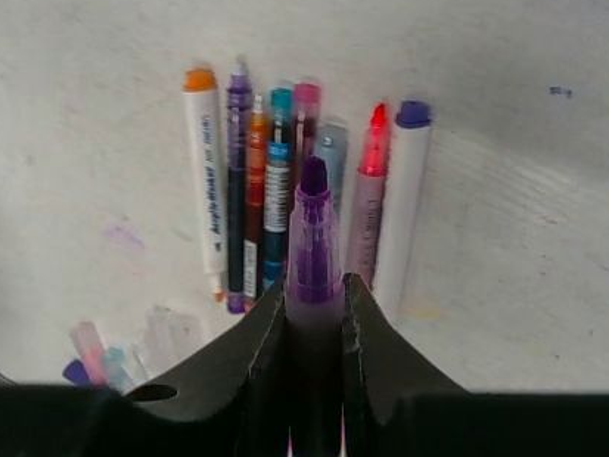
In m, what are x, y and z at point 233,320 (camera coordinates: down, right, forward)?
(0.047, -0.035, 0.296)

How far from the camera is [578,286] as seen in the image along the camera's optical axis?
201mm

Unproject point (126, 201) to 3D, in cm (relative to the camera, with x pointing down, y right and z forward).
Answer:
(-1.4, -8.9, 29.7)

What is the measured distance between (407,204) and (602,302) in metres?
0.078

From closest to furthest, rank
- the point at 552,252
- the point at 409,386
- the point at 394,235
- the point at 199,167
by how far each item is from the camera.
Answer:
1. the point at 409,386
2. the point at 552,252
3. the point at 394,235
4. the point at 199,167

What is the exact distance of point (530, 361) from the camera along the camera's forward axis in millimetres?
224

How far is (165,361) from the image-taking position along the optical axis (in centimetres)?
33.4

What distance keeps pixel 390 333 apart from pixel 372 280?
13.5 cm

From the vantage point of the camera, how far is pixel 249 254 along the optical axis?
0.848ft

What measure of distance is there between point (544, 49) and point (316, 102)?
8.3 centimetres

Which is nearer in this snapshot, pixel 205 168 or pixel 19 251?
pixel 205 168

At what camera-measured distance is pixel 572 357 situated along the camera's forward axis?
214 millimetres

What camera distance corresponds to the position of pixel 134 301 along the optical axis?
329 millimetres

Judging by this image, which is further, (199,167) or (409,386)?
(199,167)

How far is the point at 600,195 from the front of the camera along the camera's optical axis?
184 mm

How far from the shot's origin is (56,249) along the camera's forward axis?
34.4 centimetres

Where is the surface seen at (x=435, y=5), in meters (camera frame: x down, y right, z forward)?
(-0.073, 0.043, 0.185)

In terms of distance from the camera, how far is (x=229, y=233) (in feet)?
0.860

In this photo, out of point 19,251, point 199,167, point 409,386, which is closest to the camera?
point 409,386

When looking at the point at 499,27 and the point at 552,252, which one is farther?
the point at 552,252

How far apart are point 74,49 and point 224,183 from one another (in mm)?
94

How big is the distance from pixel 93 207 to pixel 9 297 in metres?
0.128

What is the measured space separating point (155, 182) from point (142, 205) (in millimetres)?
18
